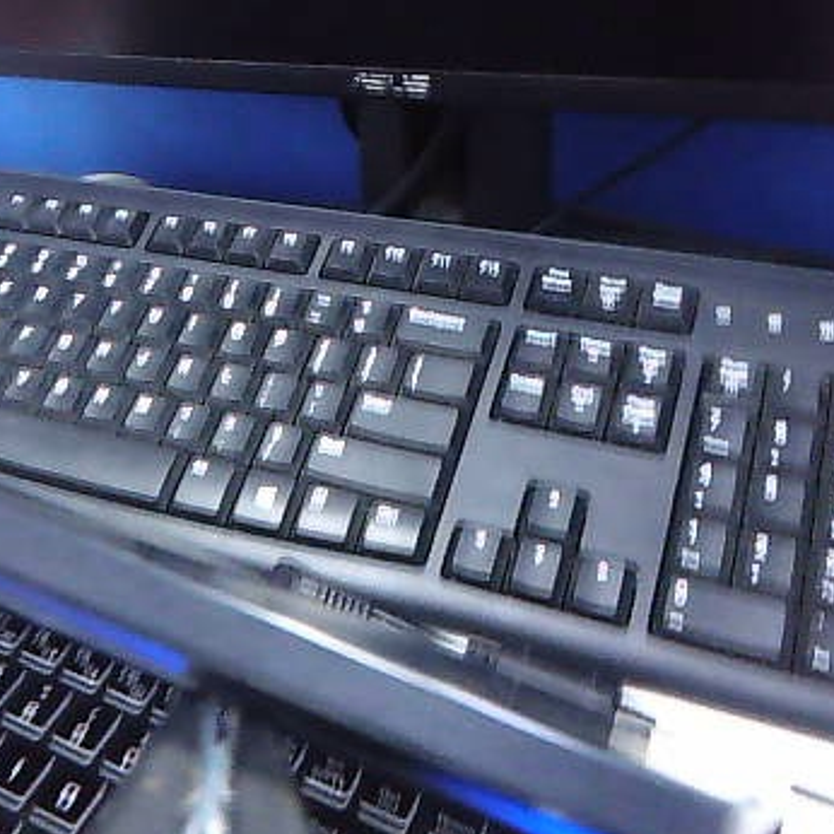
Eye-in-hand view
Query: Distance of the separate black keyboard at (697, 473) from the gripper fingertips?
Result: 27.5cm.
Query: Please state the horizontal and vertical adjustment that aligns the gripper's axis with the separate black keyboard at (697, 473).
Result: Right by 12.1cm and down by 15.1cm.
